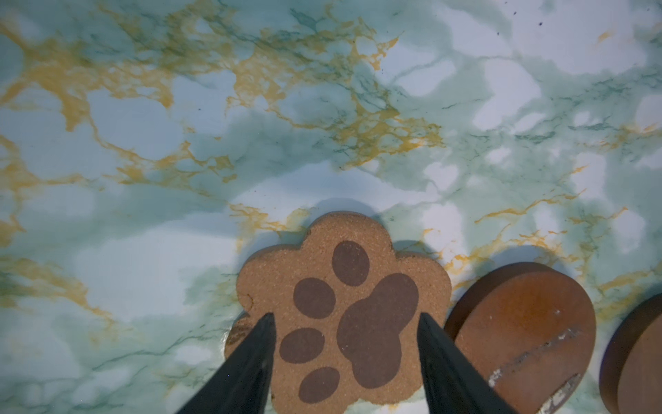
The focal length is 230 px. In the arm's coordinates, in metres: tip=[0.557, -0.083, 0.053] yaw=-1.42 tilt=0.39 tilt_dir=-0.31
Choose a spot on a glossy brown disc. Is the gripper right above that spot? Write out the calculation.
Glossy brown disc: pixel (621, 375)
Where the gripper would land: (332, 285)
Offset right in the picture ≈ 0.209 m
Offset up in the picture ≈ -0.083 m
Picture right, in the arm's axes = (cos(yaw), sin(yaw)) = (cos(-1.42), sin(-1.42)) = (0.150, -0.989)
Picture up, in the arm's axes = (-sin(yaw), cos(yaw)) = (0.989, 0.150)
Move = offset right * picture right + offset up * picture up = 0.209 * (0.150, -0.989) + (-0.083) * (0.989, 0.150) = (-0.051, -0.219) m
Target = tip + move = (0.557, -0.083) + (-0.051, -0.219) = (0.506, -0.302) m
Distance to move = sqrt((-0.051)^2 + (-0.219)^2) = 0.225 m
Lined up (within 0.02 m)? 0.225 >= 0.02, so no
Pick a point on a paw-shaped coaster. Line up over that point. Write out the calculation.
Paw-shaped coaster: pixel (345, 294)
Where the gripper would land: (332, 285)
Offset right in the picture ≈ 0.007 m
Offset up in the picture ≈ -0.006 m
Picture right, in the arm's axes = (cos(yaw), sin(yaw)) = (cos(-1.42), sin(-1.42)) = (0.150, -0.989)
Picture up, in the arm's axes = (-sin(yaw), cos(yaw)) = (0.989, 0.150)
Move = offset right * picture right + offset up * picture up = 0.007 * (0.150, -0.989) + (-0.006) * (0.989, 0.150) = (-0.005, -0.008) m
Target = tip + move = (0.557, -0.083) + (-0.005, -0.008) = (0.552, -0.091) m
Distance to move = sqrt((-0.005)^2 + (-0.008)^2) = 0.009 m
Already lined up (within 0.02 m)? 0.009 < 0.02, so yes
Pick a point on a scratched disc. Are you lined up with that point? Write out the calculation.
Scratched disc: pixel (520, 325)
Where the gripper would land: (332, 285)
Offset right in the picture ≈ 0.117 m
Offset up in the picture ≈ -0.034 m
Picture right, in the arm's axes = (cos(yaw), sin(yaw)) = (cos(-1.42), sin(-1.42)) = (0.150, -0.989)
Picture up, in the arm's axes = (-sin(yaw), cos(yaw)) = (0.989, 0.150)
Move = offset right * picture right + offset up * picture up = 0.117 * (0.150, -0.989) + (-0.034) * (0.989, 0.150) = (-0.016, -0.121) m
Target = tip + move = (0.557, -0.083) + (-0.016, -0.121) = (0.541, -0.204) m
Distance to move = sqrt((-0.016)^2 + (-0.121)^2) = 0.122 m
Lined up (within 0.02 m)? 0.122 >= 0.02, so no
